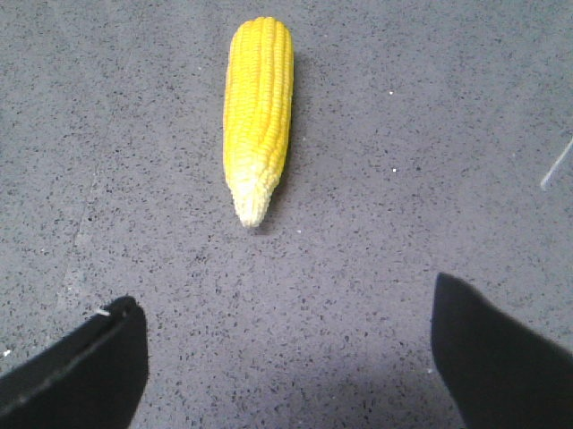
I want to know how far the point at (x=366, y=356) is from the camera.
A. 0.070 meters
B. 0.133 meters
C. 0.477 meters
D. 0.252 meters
D
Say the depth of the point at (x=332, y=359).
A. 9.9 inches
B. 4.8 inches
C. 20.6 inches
A
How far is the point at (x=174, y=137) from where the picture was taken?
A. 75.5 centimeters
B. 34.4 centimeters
B
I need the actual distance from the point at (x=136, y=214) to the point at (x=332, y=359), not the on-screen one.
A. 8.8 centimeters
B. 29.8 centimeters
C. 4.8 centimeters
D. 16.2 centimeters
D
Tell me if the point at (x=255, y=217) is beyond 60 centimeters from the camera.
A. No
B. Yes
A
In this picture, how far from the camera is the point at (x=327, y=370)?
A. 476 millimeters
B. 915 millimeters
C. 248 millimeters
C
